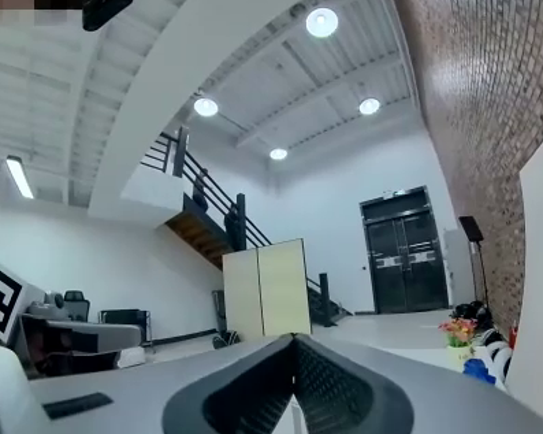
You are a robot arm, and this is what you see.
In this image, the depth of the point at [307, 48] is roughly 4.00 meters.
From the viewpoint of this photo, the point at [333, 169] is 6.56 meters away.
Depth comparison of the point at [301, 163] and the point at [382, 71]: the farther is the point at [301, 163].
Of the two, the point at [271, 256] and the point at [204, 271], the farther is the point at [204, 271].
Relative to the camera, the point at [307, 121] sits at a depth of 6.27 meters.
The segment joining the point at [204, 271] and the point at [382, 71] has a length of 6.91 meters.
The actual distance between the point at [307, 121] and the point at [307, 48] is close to 2.43 meters.
